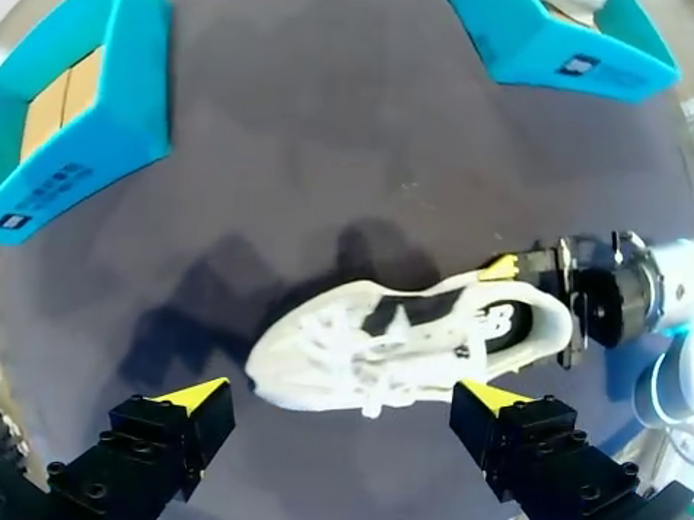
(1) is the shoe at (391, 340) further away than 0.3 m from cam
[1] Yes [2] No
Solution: [2]
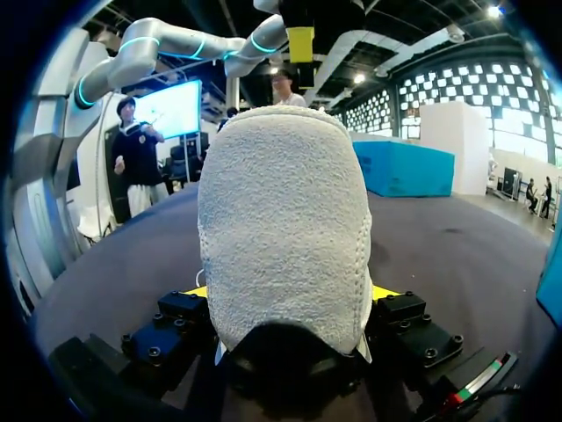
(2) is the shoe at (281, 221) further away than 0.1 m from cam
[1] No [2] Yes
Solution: [1]
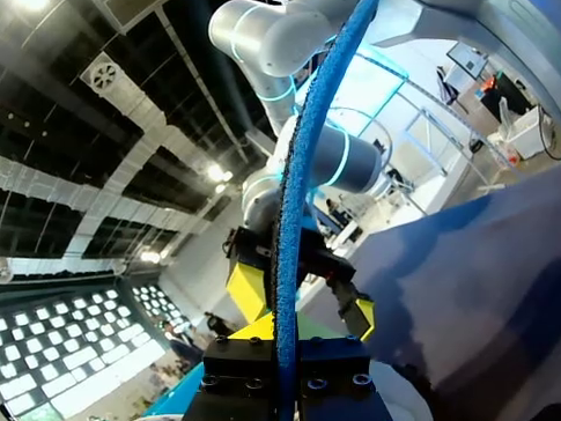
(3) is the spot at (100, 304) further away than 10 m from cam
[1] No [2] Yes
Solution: [1]
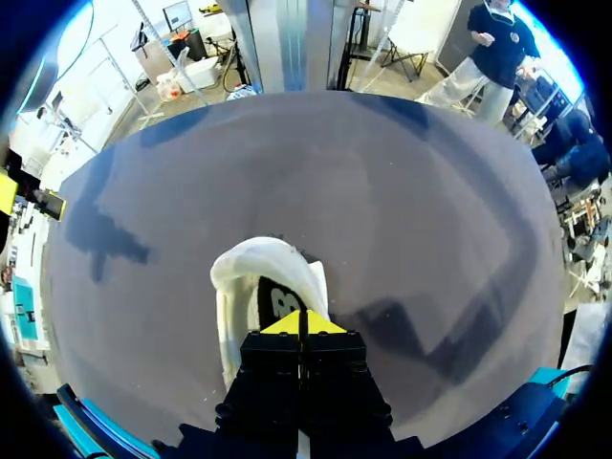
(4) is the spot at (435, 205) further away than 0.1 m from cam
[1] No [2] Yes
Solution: [2]
